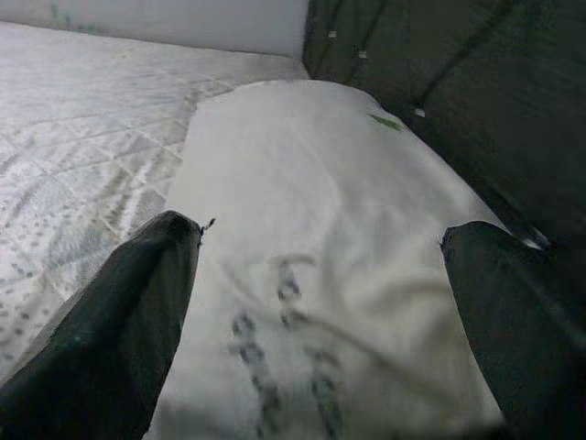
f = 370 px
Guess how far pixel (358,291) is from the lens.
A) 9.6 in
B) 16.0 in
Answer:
A
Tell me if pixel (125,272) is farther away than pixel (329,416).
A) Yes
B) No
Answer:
B
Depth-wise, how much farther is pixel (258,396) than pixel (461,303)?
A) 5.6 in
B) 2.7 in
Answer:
A
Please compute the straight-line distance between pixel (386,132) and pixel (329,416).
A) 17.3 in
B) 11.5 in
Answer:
B
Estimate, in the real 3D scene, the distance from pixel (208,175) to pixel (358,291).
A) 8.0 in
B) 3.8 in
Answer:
A
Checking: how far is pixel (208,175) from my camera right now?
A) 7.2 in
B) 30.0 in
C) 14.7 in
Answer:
C
